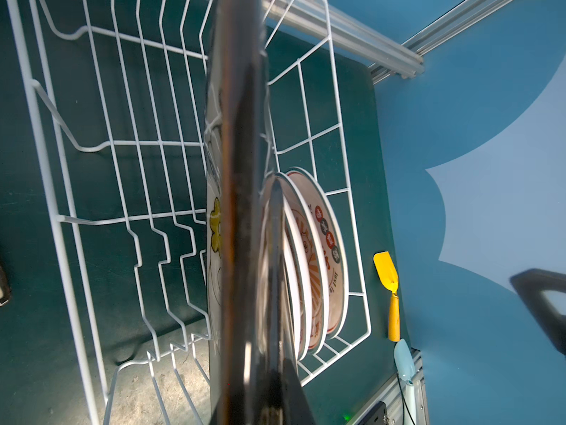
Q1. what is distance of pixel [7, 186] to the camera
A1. 19.7cm

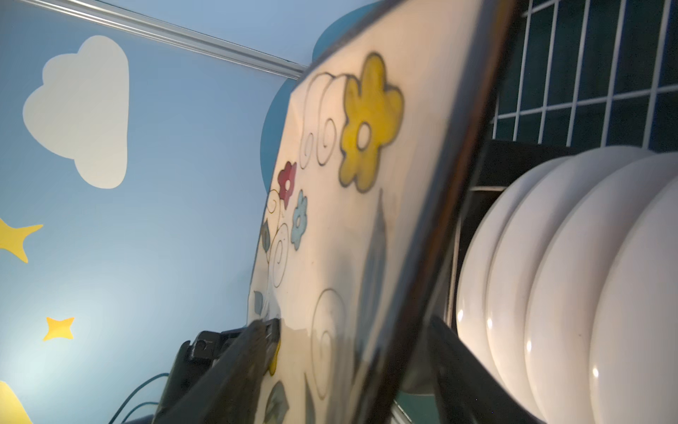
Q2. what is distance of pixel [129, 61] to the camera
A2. 55.3cm

